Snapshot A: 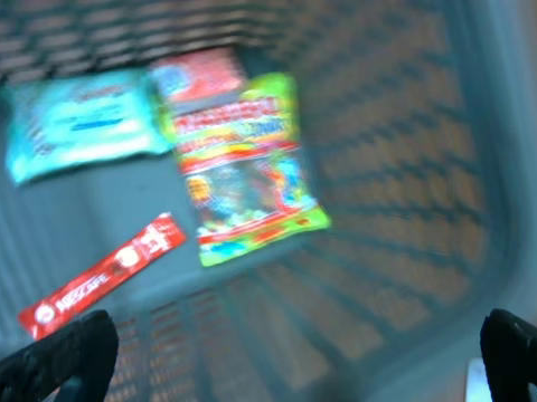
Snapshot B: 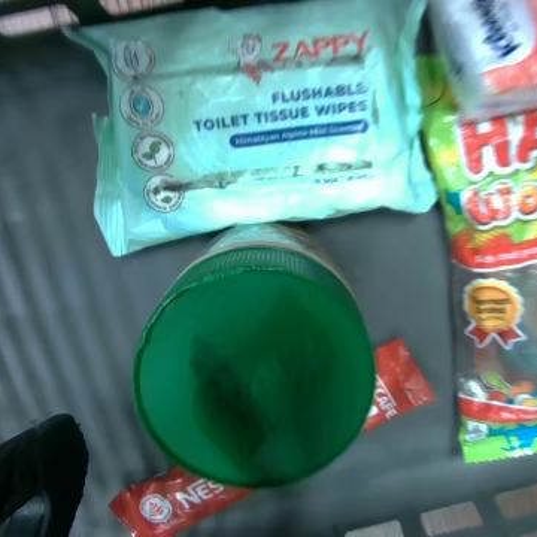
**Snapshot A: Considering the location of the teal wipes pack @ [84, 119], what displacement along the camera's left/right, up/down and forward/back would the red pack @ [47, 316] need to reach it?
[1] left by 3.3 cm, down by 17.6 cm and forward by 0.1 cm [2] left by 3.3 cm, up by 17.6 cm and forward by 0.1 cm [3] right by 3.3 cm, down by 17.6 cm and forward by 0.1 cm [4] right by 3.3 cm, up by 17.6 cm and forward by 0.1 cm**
4

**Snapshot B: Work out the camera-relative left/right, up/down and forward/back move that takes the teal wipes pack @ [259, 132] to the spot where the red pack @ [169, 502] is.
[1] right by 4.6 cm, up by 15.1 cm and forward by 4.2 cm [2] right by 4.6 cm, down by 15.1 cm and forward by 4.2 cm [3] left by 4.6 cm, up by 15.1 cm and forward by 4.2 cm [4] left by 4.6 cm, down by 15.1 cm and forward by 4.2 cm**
4

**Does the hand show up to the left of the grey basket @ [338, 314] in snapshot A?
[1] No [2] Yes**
2

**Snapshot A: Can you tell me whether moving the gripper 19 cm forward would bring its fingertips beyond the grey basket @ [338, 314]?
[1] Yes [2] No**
1

